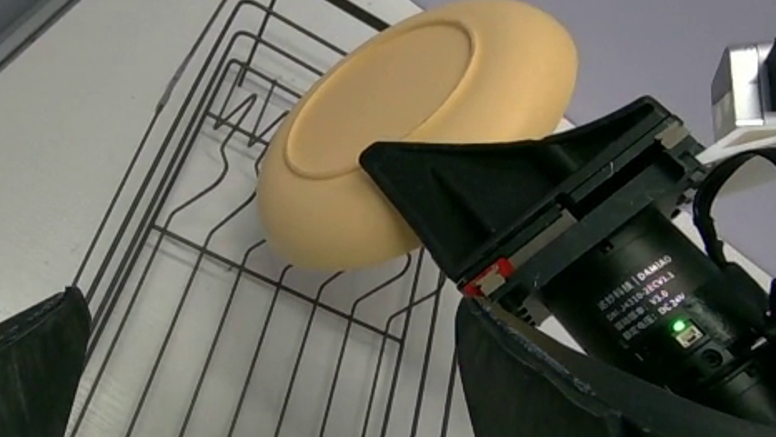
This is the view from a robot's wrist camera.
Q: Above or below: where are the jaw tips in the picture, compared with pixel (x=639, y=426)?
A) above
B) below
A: A
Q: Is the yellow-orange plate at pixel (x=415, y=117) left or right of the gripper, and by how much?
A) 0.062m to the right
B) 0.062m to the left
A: A
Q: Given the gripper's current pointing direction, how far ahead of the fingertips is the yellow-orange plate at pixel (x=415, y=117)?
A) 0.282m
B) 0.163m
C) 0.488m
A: B
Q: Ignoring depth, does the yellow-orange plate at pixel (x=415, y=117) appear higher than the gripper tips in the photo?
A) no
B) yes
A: B
